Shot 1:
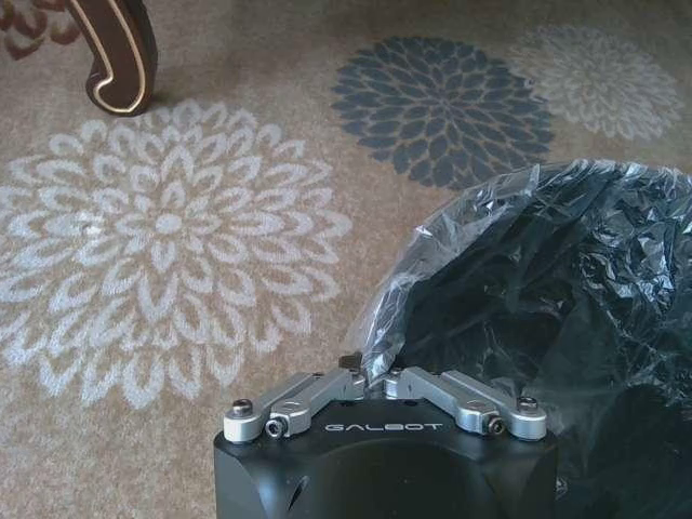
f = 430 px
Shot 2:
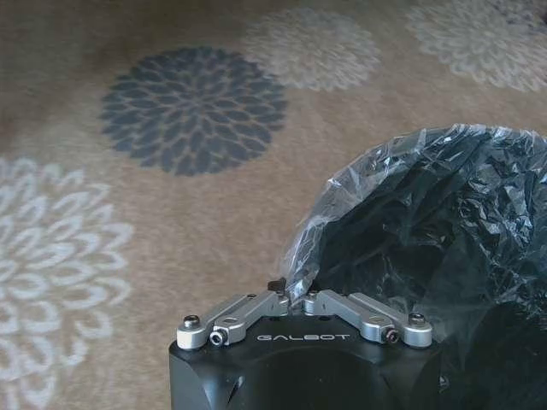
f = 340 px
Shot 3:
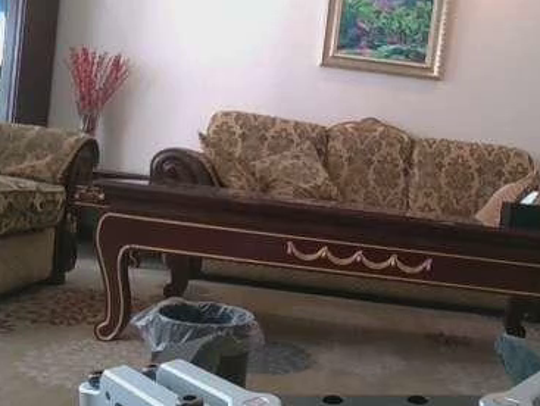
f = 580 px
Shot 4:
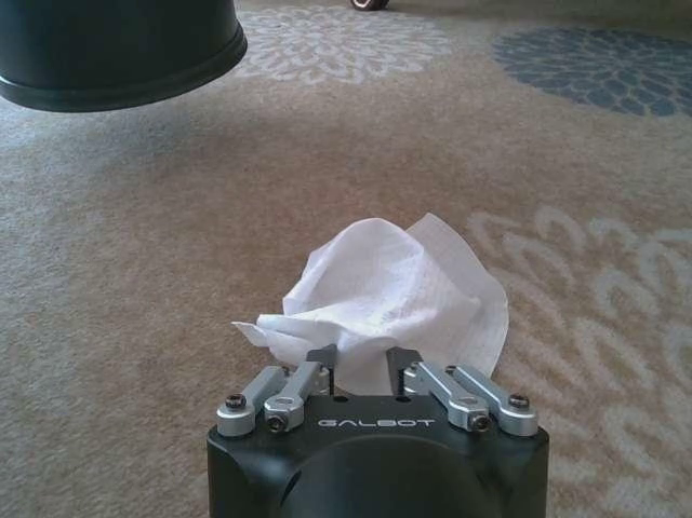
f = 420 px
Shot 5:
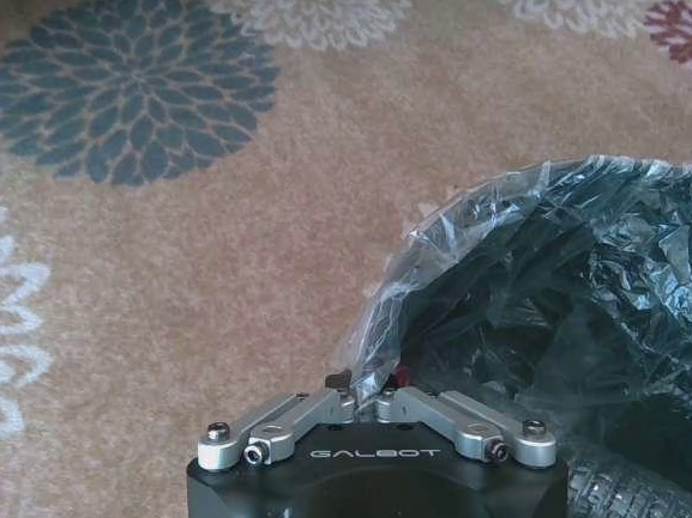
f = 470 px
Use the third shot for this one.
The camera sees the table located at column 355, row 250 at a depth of 178.1 centimeters.
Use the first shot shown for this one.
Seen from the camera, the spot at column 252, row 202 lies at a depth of 56.1 centimeters.
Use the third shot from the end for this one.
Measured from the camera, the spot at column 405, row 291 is 281.8 centimeters away.
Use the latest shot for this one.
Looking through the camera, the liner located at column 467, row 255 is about 19.5 centimeters away.
